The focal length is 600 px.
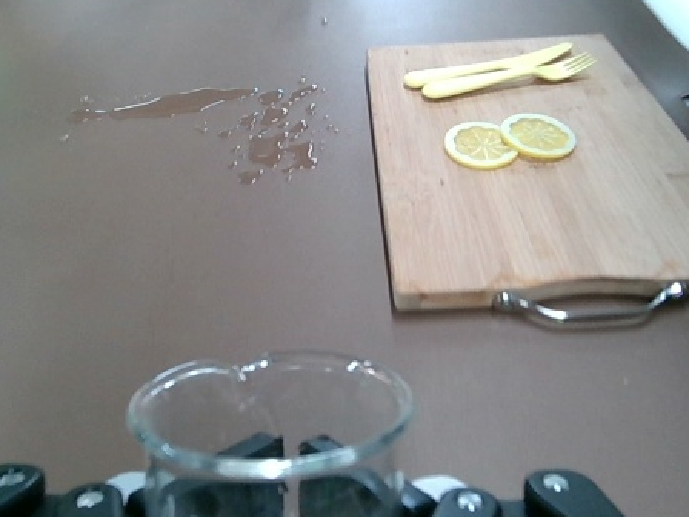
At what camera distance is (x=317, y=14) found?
27.37 inches

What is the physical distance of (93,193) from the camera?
478mm

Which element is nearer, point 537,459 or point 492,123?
point 537,459

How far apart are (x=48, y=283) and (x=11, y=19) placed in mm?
523

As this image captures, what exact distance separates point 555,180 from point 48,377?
35.9 cm

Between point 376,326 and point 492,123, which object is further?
point 492,123

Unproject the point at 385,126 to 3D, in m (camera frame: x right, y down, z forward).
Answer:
(0.033, -0.109, 0.486)

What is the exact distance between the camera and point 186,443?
161 millimetres

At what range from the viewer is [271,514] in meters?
0.10

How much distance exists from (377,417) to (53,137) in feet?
1.59

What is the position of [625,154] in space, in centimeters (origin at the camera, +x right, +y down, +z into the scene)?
(21.0, -7.8, 44.2)

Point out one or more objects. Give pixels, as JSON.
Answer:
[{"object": "beaker", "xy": [268, 448]}]

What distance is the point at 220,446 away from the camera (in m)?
0.14

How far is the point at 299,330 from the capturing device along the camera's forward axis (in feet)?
1.21

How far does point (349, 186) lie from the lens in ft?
1.52

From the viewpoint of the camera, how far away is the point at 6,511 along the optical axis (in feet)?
0.33

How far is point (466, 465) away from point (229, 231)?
0.23m

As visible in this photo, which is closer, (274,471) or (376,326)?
(274,471)
